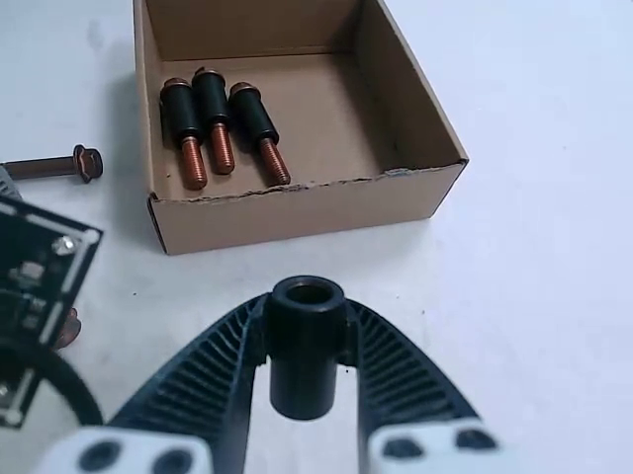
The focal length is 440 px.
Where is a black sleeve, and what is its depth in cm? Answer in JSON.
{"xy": [308, 356], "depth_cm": 12.3}
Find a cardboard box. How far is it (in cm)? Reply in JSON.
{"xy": [298, 211], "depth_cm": 21.6}
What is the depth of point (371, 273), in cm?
23.6
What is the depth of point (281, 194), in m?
0.199
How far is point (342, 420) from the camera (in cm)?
19.4
